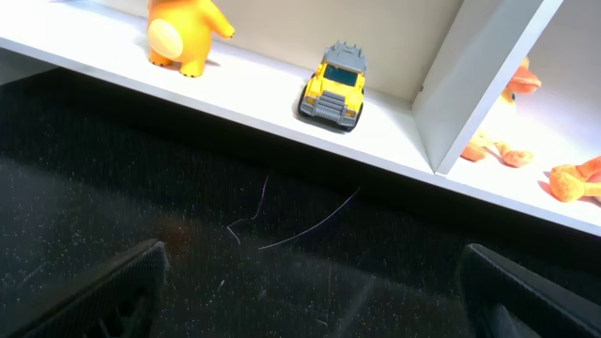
the orange toy at (184, 20) camera depth: 30.4 centimeters.
pre-approach fingertip alignment for the toy truck at (331, 101): 2.1 centimeters to the right; 0.2 centimeters up.
the orange toy at (184, 20) horizontal side vs hand: Left.
Vertical direction from the gripper's centerline to the orange toy at (184, 20) in wrist view: Up.
forward TCP travel left to the toy truck at (331, 101): 22.3 centimeters.
